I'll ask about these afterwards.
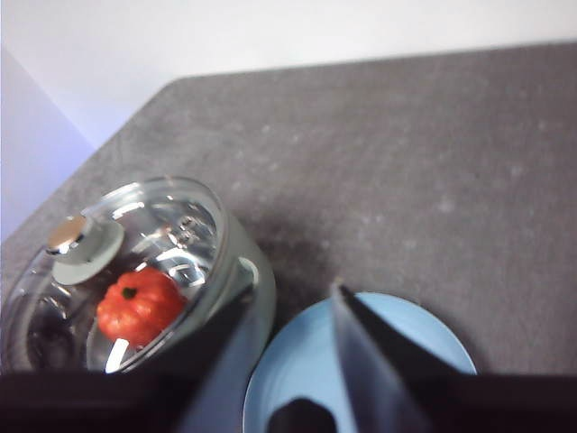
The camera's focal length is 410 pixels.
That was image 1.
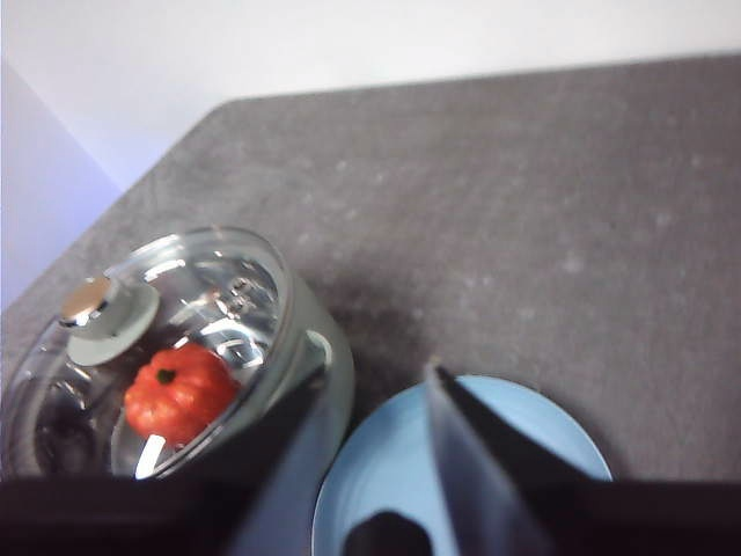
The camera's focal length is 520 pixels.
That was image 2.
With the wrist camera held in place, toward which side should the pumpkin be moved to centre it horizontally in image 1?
right

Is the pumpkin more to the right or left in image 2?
left

